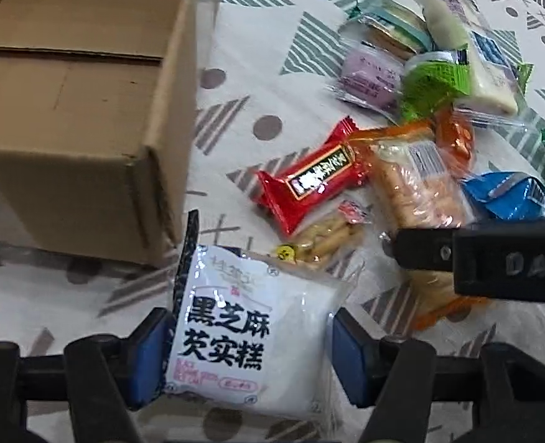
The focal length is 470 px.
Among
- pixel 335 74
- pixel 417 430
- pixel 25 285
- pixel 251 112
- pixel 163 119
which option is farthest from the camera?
pixel 335 74

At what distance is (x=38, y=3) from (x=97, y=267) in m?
0.193

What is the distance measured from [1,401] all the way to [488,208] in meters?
0.248

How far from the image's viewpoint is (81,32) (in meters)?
0.251

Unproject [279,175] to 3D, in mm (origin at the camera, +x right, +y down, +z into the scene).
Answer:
(3, -22, 224)

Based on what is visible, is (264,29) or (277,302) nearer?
(277,302)

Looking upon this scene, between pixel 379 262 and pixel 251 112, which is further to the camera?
pixel 251 112

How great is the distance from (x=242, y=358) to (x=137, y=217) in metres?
0.056

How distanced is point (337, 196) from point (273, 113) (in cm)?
6.1

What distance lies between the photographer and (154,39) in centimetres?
25.9

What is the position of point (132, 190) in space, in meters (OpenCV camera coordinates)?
(-0.041, -0.009, 0.131)

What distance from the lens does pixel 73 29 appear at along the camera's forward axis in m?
0.251

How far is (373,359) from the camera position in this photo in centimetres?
10.3

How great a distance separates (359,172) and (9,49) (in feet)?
0.721

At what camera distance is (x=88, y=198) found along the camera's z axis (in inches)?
5.37

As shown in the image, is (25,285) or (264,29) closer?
(25,285)

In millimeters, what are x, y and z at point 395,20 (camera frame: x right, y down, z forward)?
(89, -142, 300)

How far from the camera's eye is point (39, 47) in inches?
9.34

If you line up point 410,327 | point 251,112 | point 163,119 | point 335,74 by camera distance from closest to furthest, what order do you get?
point 163,119 < point 410,327 < point 251,112 < point 335,74

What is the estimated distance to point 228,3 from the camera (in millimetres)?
294

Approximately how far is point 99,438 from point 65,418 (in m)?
0.117

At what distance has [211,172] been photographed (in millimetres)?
233

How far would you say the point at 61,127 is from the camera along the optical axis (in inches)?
8.77
